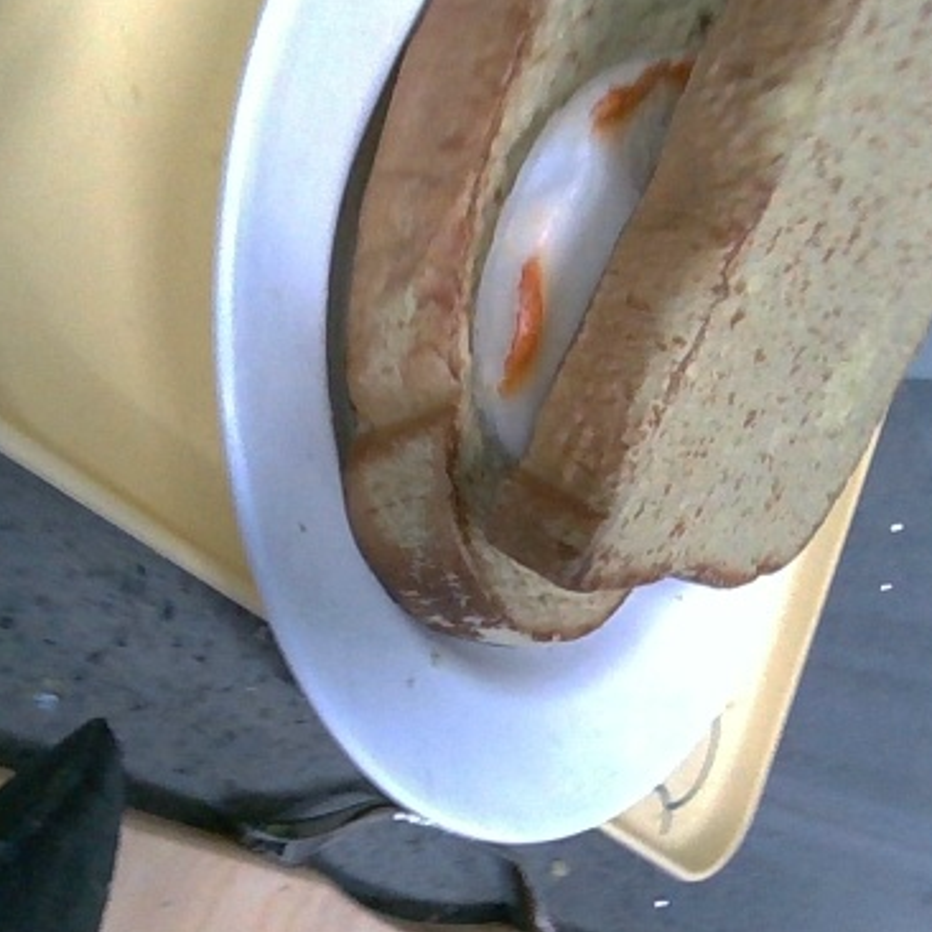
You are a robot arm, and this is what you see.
<question>Is the plate at pixel (388, 691) less than 2 inches from where the fingers end? Return a boolean.</question>
<answer>false</answer>
